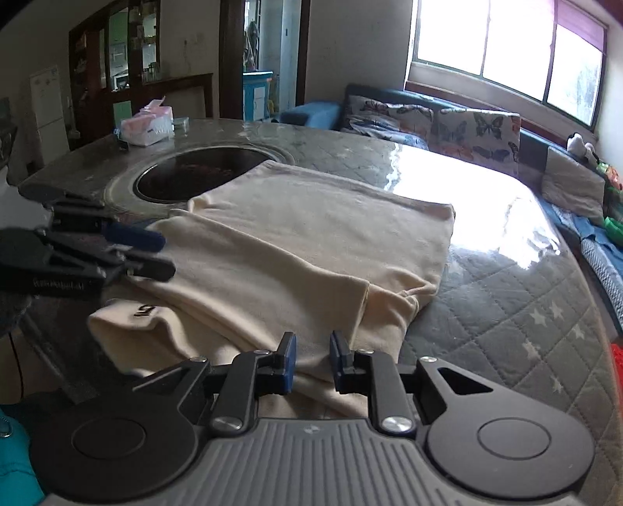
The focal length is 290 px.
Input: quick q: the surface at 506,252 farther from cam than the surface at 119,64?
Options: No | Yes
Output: No
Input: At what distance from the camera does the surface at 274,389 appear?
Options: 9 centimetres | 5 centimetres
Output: 9 centimetres
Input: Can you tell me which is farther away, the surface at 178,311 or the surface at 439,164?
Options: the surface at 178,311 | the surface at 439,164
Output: the surface at 439,164
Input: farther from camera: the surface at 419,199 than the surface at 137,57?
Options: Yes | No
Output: No
